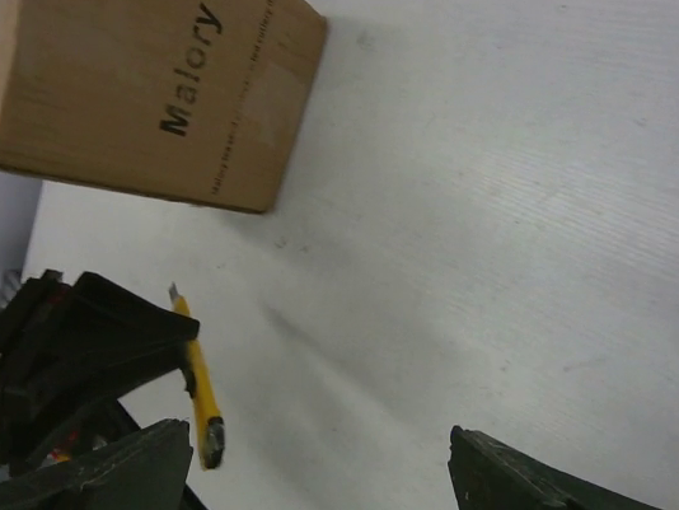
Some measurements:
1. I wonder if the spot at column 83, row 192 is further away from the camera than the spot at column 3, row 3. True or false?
True
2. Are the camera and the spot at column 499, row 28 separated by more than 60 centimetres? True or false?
False
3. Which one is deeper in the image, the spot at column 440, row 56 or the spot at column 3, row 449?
spot at column 440, row 56
